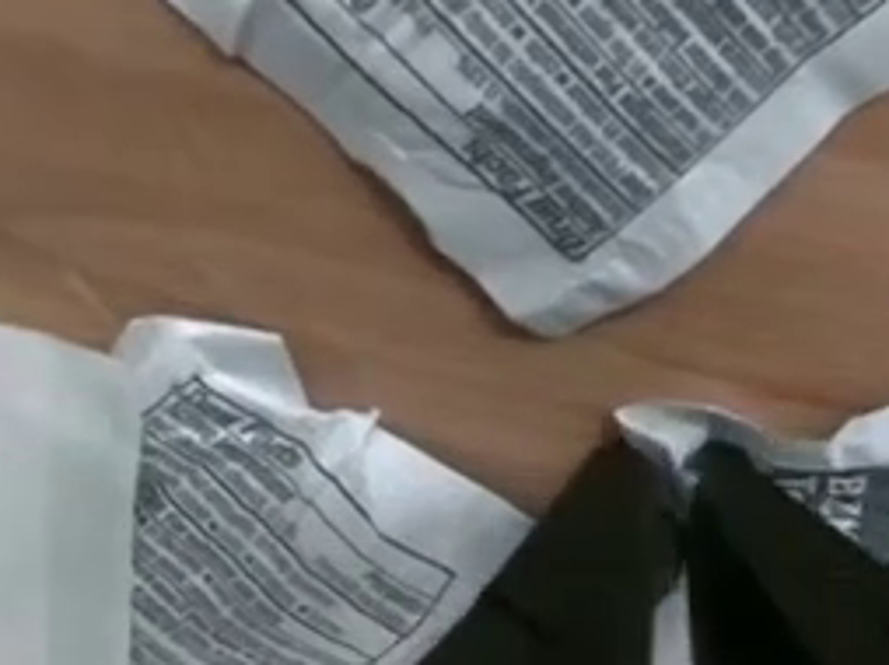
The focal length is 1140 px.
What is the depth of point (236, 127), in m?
0.090
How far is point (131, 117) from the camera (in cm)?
8.9
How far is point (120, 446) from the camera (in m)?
0.103
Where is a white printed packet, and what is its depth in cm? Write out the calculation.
Location: (327, 544)
Opposite edges: (139, 531), (520, 513)
Span in pixels = √((520 − 139)² + (531 − 513)²) = 381 px
True span ≈ 3.6 cm
Distance = focal length × true span / span in pixels = 1140 × 3.6 / 381 = 10.8 cm
